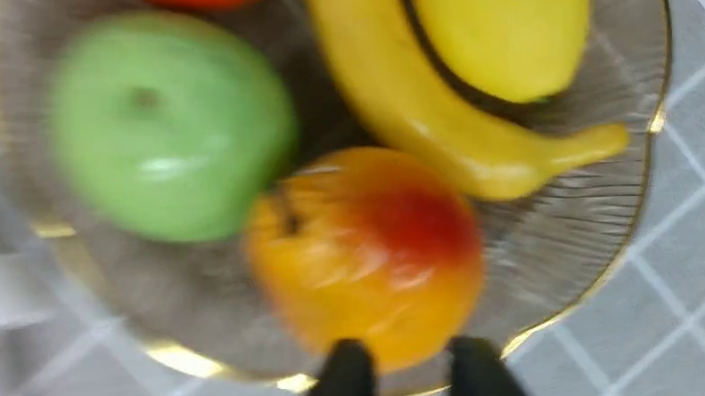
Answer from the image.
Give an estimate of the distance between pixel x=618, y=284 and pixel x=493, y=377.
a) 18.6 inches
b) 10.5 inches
b
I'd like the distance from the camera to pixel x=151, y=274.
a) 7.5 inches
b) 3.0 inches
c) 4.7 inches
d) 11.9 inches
d
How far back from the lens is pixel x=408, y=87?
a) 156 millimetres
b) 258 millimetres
b
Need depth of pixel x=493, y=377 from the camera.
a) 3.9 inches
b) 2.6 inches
a
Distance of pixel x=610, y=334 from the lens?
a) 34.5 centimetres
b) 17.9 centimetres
a
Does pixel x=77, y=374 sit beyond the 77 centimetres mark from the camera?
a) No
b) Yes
a
